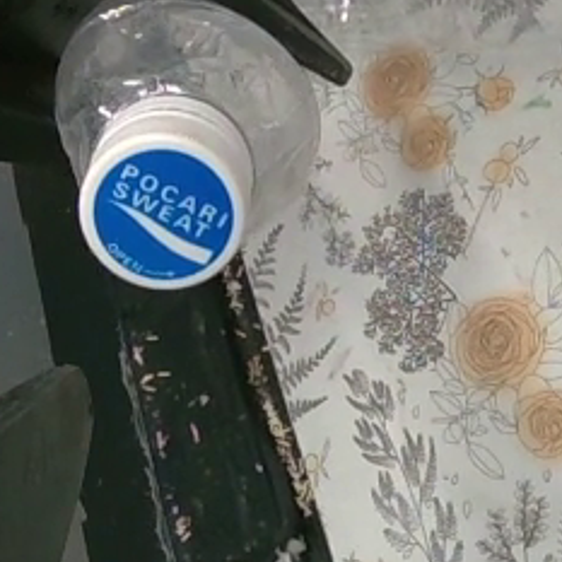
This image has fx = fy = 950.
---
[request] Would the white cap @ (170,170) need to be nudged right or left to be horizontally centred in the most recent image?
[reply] right
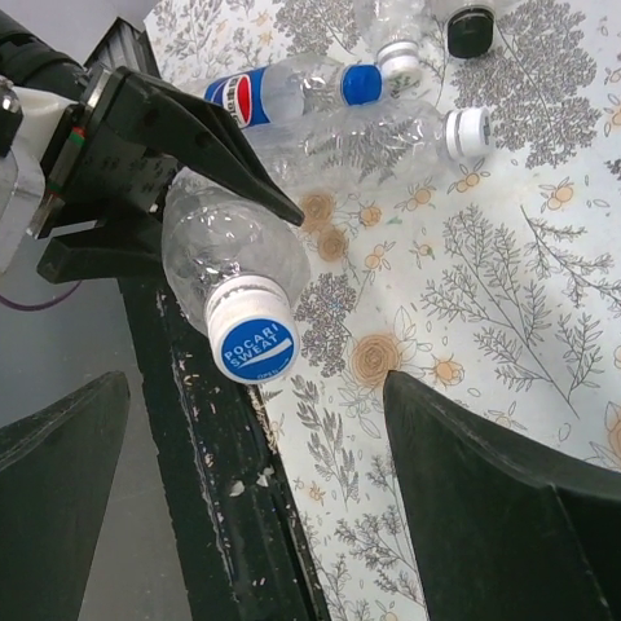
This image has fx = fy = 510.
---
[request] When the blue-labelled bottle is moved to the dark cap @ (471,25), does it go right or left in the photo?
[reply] right
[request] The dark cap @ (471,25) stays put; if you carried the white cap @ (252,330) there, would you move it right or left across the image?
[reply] right
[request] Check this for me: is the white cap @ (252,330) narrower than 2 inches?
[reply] Yep.
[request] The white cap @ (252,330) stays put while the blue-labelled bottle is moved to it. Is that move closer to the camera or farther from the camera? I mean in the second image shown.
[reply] closer
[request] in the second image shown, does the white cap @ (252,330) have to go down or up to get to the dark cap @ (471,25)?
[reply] up
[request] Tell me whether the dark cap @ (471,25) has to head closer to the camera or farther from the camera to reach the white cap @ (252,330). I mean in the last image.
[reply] closer
